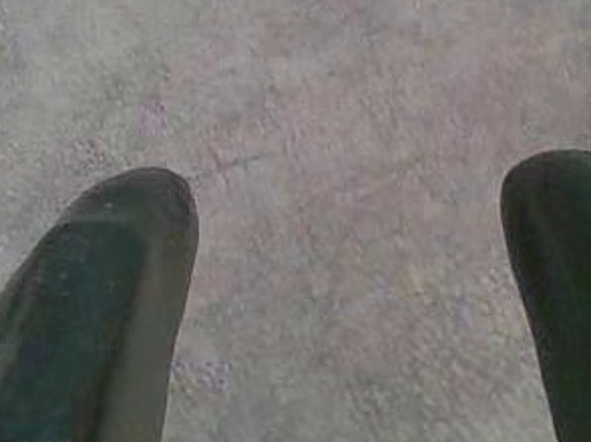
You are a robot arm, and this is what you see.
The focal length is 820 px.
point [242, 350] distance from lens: 9.1 inches.
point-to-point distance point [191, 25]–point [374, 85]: 2.2 inches.
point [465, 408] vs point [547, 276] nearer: Point [547, 276].
